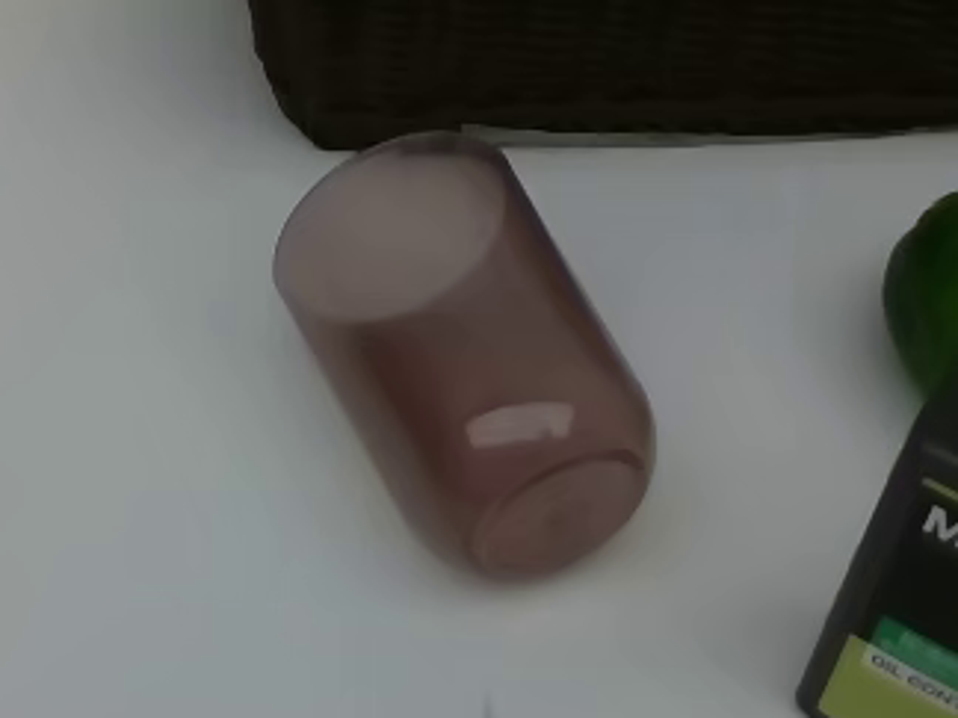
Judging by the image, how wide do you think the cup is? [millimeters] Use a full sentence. The span of the cup from edge to edge is 55mm.
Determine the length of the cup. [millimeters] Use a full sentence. The object referred to as the cup is roughly 113mm long.
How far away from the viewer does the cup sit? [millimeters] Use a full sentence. The distance between the lens and the cup is 409mm.
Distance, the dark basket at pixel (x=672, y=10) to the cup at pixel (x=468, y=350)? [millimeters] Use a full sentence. Measured in 3D, the distance from the dark basket to the cup is 138mm.
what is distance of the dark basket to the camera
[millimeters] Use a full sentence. The depth of the dark basket is 485mm.
